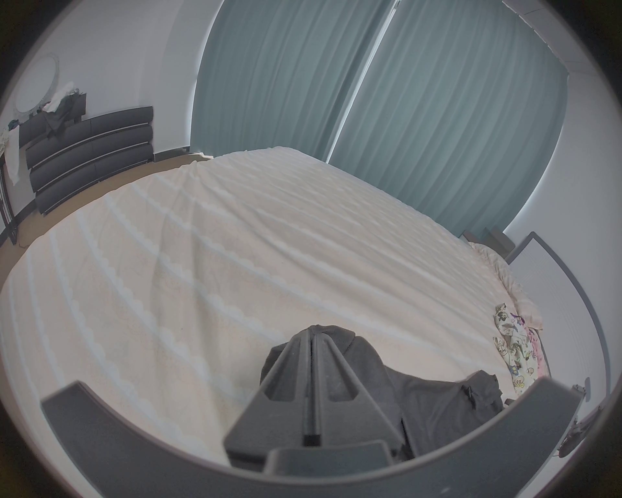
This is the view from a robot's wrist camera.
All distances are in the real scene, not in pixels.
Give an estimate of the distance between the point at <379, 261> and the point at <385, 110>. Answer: roughly 1.221 m
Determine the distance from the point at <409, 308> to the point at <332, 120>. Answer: roughly 1.346 m
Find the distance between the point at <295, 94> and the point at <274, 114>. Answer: roughly 0.246 m
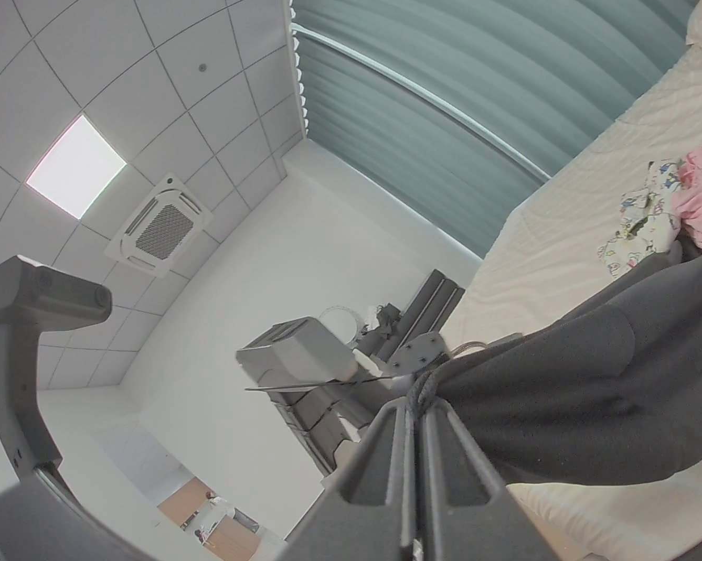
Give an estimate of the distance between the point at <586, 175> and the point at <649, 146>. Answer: roughly 0.377 m
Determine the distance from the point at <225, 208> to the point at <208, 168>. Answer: roughly 0.678 m
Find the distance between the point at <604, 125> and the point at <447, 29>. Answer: roughly 1.126 m
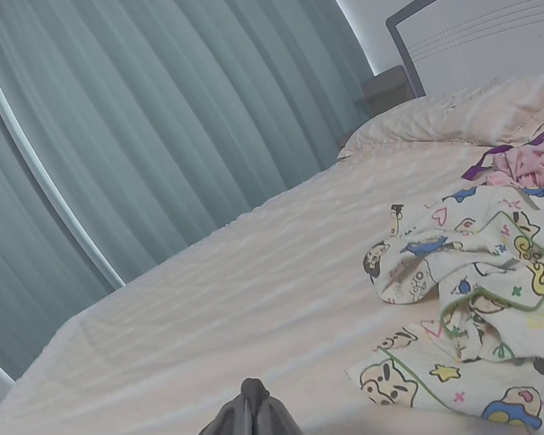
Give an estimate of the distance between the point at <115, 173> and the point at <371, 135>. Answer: roughly 1.177 m
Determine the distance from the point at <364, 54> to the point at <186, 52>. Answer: roughly 0.919 m
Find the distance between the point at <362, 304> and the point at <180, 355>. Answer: roughly 0.278 m
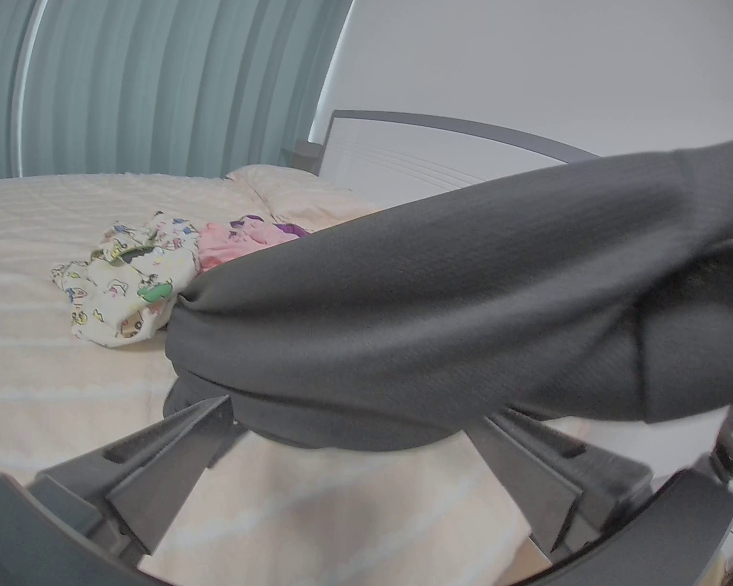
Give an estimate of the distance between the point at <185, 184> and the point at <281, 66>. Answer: roughly 0.982 m
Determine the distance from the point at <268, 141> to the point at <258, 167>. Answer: roughly 0.559 m
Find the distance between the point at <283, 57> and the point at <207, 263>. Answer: roughly 1.523 m
